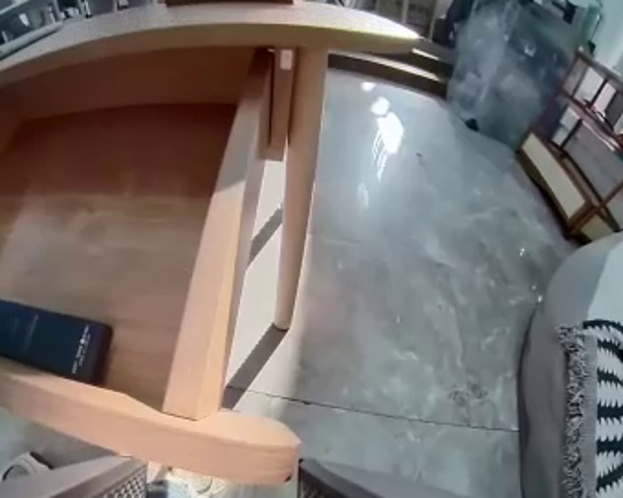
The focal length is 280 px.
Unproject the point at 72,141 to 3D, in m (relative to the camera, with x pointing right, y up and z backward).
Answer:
(-0.237, 0.134, -0.225)

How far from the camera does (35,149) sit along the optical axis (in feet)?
0.708

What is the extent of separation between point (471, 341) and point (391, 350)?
8.47 inches

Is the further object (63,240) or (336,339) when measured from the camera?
(336,339)

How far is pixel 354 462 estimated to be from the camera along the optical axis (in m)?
0.370

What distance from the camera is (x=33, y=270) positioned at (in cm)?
14.8

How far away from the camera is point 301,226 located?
0.373m

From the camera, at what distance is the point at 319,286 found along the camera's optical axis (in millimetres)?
584

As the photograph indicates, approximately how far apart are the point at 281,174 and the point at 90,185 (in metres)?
0.674

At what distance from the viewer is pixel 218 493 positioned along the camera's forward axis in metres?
0.275

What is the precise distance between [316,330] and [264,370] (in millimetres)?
127

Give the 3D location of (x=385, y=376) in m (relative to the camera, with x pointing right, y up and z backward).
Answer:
(0.146, -0.222, -0.484)

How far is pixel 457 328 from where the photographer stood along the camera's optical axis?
0.600 metres

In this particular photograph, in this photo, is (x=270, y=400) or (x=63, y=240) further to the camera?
(x=270, y=400)

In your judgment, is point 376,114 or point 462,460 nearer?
point 462,460

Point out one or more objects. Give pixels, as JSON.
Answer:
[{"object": "book", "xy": [26, 335]}]

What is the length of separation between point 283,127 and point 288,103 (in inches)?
0.90

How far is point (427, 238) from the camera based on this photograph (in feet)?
2.531
